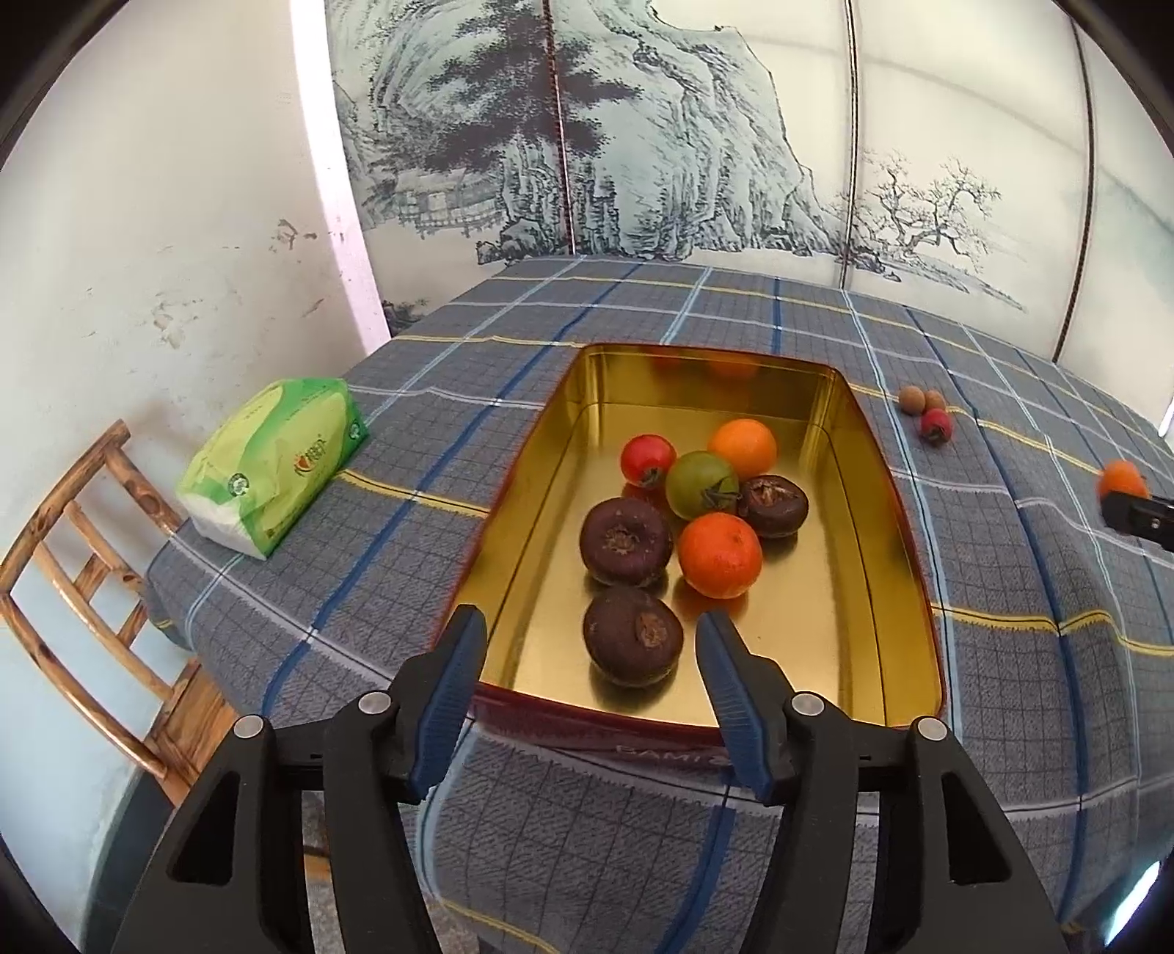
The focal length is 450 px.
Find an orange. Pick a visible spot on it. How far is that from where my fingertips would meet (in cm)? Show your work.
Where the fingertips would meet: pixel (587, 614), depth ≈ 13.1 cm
Orange: pixel (719, 551), depth ≈ 18.3 cm
Ahead = object depth − fingertip depth = 18.3 − 13.1 = 5.2 cm
Right of the fingertips ≈ 5.5 cm
Down from the fingertips ≈ -1.2 cm
Total distance = √(ahead² + right² + down²) = √(5.2² + 5.5² + (-1.2)²) = 7.7 cm
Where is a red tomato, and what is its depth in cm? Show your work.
Position in the image: (646, 459)
Opposite edges: (632, 483), (659, 436)
Size in the image = √((659 − 632)² + (483 − 436)²) = 54 px
Real size ≈ 3.0 cm
Depth = focal length × real size ÷ size in the image = 450 × 3.0 ÷ 54 = 25.0 cm
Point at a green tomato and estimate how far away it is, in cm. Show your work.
Position in the image: (703, 481)
Opposite edges: (665, 491), (736, 476)
Size in the image = √((736 − 665)² + (491 − 476)²) = 73 px
Real size ≈ 3.6 cm
Depth = focal length × real size ÷ size in the image = 450 × 3.6 ÷ 73 = 22.2 cm
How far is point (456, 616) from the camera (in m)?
0.105
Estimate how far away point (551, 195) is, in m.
0.678
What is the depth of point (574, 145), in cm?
60.1
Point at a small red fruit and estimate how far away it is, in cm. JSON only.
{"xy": [935, 422], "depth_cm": 26.1}
